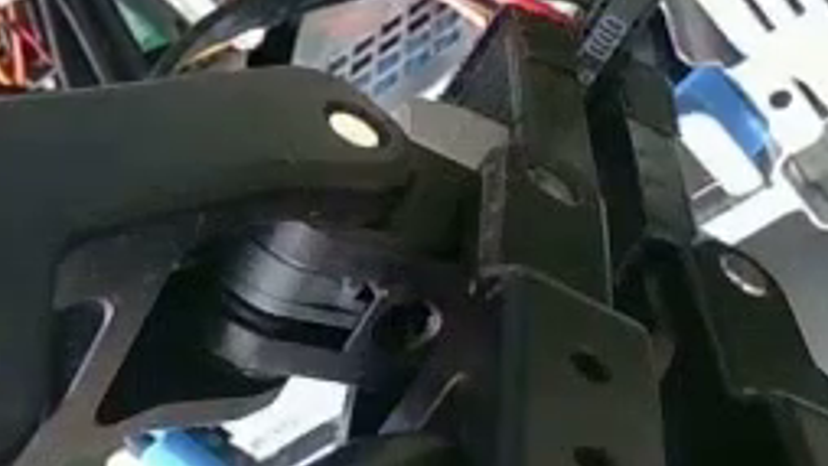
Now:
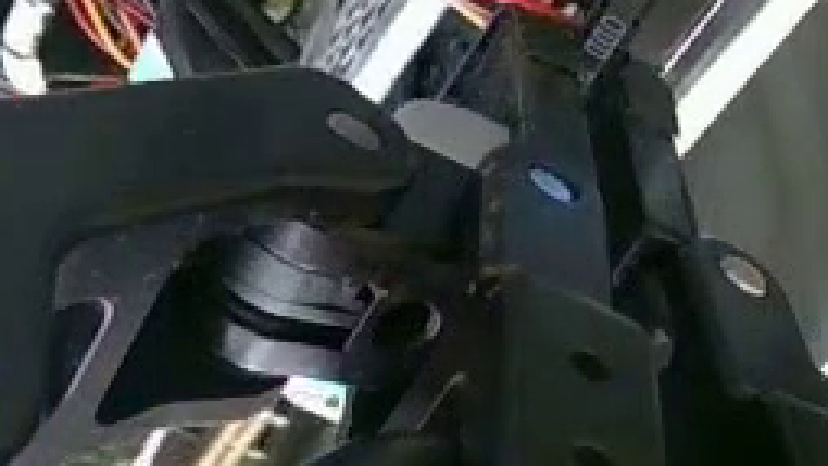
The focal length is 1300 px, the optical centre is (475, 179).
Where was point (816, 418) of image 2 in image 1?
on the gripper
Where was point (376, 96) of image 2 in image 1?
hidden
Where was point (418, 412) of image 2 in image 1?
on the gripper
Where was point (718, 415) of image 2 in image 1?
on the gripper
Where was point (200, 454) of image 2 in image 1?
out of view
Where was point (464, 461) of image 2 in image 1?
on the gripper
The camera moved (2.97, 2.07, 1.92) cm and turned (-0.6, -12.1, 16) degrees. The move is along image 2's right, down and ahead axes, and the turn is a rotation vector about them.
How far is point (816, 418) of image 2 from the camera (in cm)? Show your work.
Same point in image 1: it moves with the camera, so can't triangulate
Estimated depth: about 9.9 cm
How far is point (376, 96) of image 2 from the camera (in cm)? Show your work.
Same point in image 1: hidden, so can't triangulate
Estimated depth: about 18.1 cm
